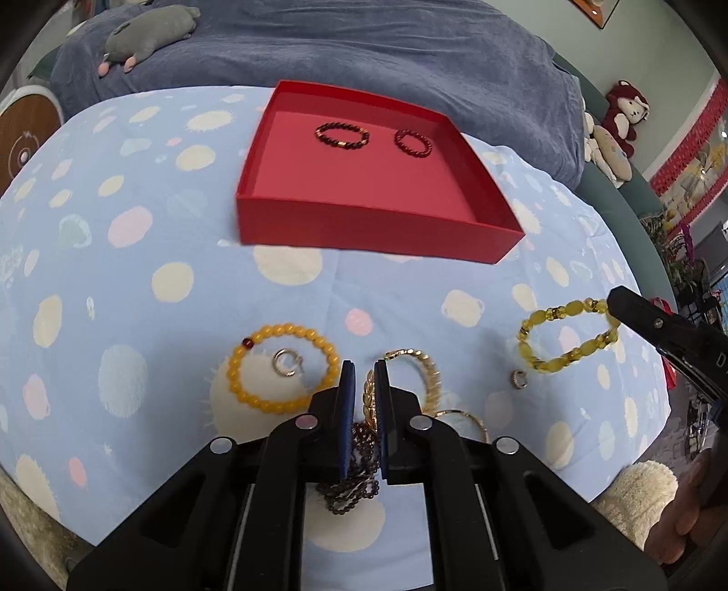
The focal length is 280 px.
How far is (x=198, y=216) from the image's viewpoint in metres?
0.195

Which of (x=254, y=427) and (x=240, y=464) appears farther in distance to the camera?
(x=254, y=427)

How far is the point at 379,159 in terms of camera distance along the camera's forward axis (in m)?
0.298

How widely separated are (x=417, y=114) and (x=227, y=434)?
1.371ft

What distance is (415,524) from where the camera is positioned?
0.131 metres

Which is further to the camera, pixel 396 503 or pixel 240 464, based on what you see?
pixel 396 503

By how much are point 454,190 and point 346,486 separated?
317mm

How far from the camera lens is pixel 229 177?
8.83 inches

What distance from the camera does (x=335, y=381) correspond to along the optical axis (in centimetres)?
16.4

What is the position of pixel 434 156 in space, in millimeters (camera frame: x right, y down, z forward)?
(96, -190, 341)

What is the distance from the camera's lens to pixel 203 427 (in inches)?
5.08

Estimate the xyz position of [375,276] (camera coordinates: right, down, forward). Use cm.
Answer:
(0.8, -1.5, 21.3)

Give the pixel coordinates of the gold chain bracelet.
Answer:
[421,371]

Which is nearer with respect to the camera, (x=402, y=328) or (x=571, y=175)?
(x=402, y=328)

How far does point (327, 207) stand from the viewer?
0.568ft

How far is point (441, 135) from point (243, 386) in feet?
1.298

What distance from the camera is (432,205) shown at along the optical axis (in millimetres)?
279

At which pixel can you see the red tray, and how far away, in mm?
(364,227), 196 mm

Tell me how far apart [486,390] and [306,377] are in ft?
0.436

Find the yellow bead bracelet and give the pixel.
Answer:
(564,334)
